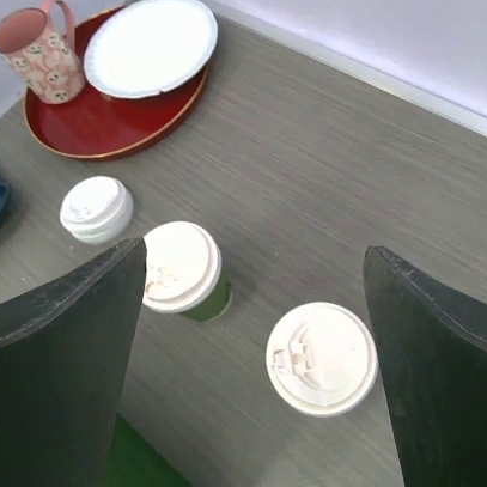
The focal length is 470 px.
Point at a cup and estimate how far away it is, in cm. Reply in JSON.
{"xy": [322, 361], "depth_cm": 37.5}
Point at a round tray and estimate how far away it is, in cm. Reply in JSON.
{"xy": [96, 127], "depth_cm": 69.6}
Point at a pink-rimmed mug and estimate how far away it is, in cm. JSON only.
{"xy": [26, 38], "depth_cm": 64.3}
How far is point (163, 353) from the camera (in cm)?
52.0
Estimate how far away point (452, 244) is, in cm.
51.2
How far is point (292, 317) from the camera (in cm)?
39.7
